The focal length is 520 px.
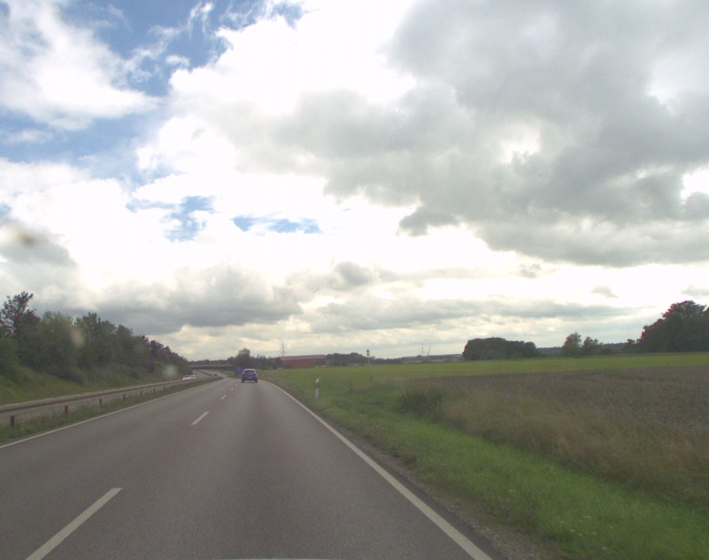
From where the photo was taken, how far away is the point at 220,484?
6.24 m

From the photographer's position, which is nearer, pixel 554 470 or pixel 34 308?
pixel 554 470

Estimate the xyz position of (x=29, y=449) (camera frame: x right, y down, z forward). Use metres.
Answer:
(-6.42, 3.24, 8.92)

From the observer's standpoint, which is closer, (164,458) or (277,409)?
(164,458)

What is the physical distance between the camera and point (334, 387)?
3460 cm

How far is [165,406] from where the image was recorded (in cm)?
2028

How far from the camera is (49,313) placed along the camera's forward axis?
2136 inches

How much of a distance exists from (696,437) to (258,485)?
22.6 ft

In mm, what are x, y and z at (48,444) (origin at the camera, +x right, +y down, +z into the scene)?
(-6455, 3349, 9606)

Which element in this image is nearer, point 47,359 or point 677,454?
point 677,454

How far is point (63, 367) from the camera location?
173 feet

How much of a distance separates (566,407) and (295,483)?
24.5 ft

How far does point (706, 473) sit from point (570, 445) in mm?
2676

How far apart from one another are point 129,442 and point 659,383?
1816cm

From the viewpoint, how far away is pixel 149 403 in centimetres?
2239

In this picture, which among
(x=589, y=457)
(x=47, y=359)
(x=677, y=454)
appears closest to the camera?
(x=677, y=454)

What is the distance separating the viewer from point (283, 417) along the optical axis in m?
15.2

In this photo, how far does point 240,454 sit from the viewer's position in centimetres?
862

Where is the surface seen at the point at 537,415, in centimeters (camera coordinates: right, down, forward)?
(360, 278, 1123)

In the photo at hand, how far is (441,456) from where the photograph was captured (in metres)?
8.44

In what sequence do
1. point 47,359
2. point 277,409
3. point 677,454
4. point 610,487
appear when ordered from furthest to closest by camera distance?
point 47,359 → point 277,409 → point 677,454 → point 610,487

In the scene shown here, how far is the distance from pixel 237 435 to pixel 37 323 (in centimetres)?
5666

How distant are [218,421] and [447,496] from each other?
961 cm
